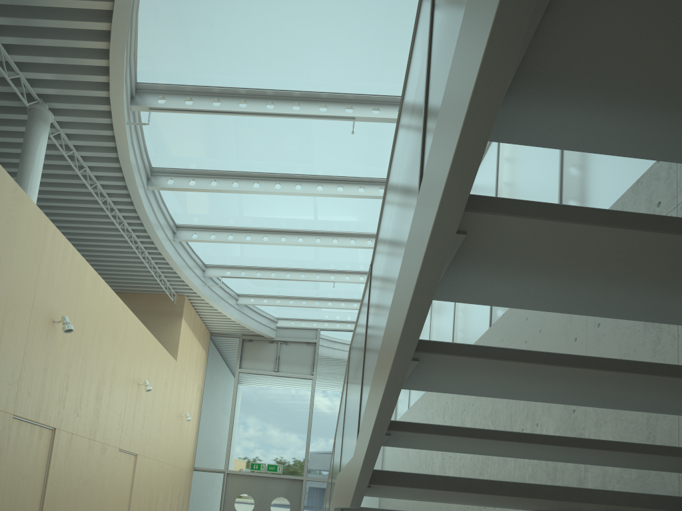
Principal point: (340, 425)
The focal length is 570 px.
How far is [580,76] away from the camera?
977 millimetres

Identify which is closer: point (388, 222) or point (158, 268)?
point (388, 222)

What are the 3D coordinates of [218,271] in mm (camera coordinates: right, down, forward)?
(-2461, -3096, 11395)

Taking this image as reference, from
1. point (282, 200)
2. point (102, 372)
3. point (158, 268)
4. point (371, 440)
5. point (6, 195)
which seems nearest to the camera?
point (371, 440)

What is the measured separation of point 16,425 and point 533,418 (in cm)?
492

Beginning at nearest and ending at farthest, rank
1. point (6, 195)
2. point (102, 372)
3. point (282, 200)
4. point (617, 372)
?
point (617, 372)
point (6, 195)
point (102, 372)
point (282, 200)

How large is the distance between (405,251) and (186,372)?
11.6m

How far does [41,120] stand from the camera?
5779mm

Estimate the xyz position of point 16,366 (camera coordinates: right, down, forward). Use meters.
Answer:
(-3.15, -0.56, 5.50)

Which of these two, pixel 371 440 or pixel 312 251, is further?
pixel 312 251

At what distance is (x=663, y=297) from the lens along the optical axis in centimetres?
147

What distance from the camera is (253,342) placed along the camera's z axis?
48.5 ft

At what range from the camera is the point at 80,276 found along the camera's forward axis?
6.71 meters

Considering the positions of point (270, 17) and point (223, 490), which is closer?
point (270, 17)

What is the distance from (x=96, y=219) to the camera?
27.7 feet

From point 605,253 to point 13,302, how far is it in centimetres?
554

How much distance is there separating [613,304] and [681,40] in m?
0.74

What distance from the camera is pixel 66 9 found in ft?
15.8

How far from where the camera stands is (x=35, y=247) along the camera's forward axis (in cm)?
564

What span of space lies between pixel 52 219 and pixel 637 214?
9328 millimetres

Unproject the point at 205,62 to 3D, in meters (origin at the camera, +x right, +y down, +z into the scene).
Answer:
(-1.42, -3.79, 5.91)

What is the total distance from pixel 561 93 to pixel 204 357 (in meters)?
13.7

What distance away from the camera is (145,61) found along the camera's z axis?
5.91 m
